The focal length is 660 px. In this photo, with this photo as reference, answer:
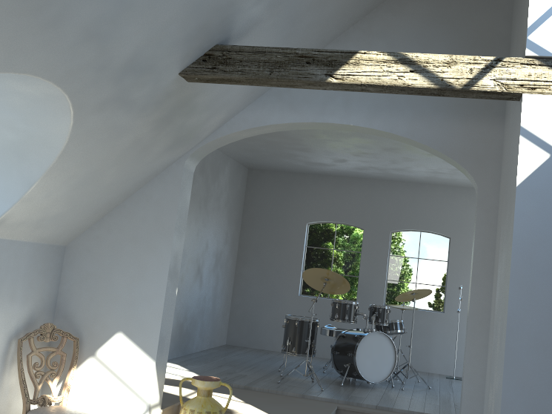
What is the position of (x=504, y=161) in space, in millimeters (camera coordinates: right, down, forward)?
(1771, -351, 4980)

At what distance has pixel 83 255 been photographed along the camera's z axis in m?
6.06

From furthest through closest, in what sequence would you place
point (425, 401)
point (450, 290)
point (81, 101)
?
point (450, 290) > point (425, 401) > point (81, 101)

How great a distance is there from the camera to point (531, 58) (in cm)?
410

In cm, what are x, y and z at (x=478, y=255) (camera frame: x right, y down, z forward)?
(163, 39, 523)

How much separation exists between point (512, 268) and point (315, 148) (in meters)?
4.91

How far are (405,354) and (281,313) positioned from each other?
82.4 inches

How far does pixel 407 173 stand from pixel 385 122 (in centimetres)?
436

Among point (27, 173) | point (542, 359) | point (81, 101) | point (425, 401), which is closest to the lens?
point (542, 359)

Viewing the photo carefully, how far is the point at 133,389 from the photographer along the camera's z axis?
5.80 metres

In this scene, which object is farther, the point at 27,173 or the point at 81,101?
the point at 27,173

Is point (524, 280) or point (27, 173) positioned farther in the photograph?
point (27, 173)

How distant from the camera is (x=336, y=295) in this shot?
1073 cm

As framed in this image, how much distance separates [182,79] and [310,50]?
3.21 feet

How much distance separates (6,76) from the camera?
3845 mm

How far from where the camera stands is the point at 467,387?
5.14 m

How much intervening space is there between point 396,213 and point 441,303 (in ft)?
5.23

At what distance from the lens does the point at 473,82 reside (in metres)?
4.16

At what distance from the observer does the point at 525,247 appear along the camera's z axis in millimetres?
3957

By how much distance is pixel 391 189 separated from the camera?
10611mm

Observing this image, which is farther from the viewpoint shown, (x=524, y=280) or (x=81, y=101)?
(x=81, y=101)

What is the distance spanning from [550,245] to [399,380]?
5464 millimetres

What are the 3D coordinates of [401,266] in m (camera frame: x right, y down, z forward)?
(2.03, 0.96, 10.53)
